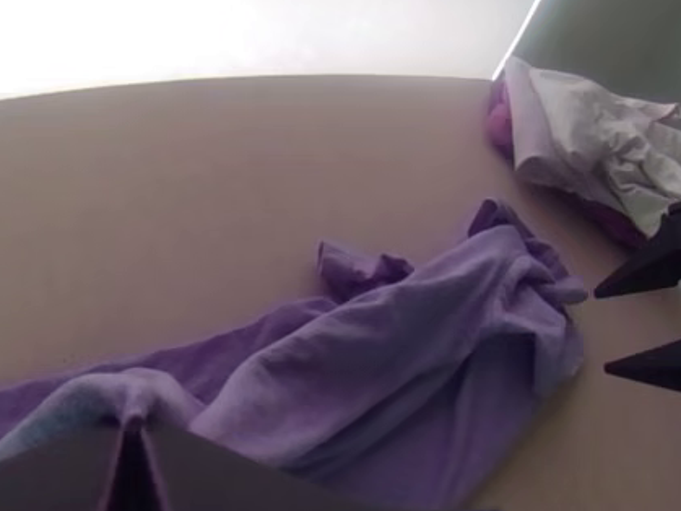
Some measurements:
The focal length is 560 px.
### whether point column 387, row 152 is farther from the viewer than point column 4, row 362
yes

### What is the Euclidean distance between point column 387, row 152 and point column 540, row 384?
10.6 inches

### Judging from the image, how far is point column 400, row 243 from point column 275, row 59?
19.8 inches

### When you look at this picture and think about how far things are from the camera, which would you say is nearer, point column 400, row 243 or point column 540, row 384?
point column 540, row 384

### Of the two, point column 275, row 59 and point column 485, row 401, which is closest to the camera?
point column 485, row 401

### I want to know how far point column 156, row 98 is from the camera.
18.5 inches

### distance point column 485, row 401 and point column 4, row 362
12.5 inches

